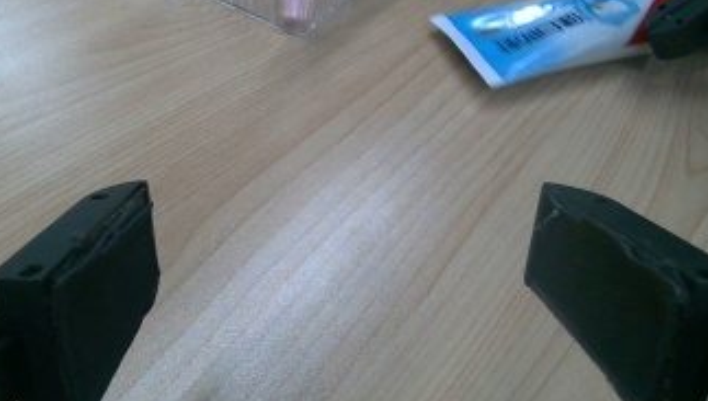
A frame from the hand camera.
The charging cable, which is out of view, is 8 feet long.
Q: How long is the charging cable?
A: The charging cable is 8 feet long.
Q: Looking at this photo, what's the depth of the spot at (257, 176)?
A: The depth is 7.2 inches.
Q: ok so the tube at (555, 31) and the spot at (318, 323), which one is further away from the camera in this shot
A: Probably the tube at (555, 31).
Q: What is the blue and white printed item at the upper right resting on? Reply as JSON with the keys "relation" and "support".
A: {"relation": "on", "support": "wood-grain surface"}
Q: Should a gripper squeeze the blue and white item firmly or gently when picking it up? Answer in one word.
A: Gently
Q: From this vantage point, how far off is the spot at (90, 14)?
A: Its depth is about 8.8 inches.
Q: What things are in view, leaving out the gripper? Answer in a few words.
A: Blue and white tube, clear plastic container, wood-grain tabletop
